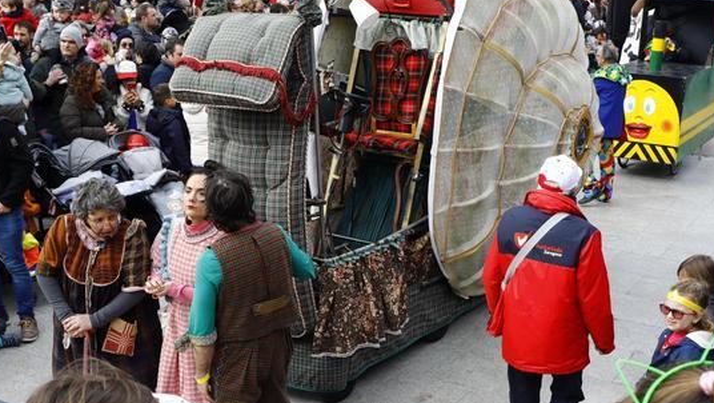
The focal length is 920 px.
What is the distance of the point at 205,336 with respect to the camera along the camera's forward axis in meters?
3.90

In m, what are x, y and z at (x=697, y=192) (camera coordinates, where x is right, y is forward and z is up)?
(3.76, 10.18, 0.09)

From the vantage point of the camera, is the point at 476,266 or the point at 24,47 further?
the point at 24,47

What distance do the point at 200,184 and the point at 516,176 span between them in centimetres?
284

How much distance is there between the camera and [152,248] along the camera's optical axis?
4.34 m

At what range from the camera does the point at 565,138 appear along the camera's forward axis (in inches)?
258

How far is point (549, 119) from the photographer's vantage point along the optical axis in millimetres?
6363

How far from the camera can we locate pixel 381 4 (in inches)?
262

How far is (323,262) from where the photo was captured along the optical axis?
525 cm

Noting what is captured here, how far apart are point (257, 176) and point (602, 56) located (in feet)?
32.1

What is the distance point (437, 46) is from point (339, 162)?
3.73 feet

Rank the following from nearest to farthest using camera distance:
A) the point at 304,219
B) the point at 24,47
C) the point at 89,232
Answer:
1. the point at 89,232
2. the point at 304,219
3. the point at 24,47

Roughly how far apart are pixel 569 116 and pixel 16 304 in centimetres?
415

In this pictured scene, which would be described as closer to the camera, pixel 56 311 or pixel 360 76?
pixel 56 311

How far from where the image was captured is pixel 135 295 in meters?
4.24

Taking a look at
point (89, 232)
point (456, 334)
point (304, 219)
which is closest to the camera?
point (89, 232)

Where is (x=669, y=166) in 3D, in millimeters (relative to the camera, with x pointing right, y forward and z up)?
(3665, 10825, 407)

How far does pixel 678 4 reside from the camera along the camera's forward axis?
11.6 meters

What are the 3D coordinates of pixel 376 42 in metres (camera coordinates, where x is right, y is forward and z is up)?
(0.14, 6.69, 1.14)

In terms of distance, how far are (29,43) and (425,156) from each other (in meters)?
6.91

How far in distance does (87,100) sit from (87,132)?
0.94 ft

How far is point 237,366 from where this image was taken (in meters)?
4.00

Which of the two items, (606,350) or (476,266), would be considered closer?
(606,350)
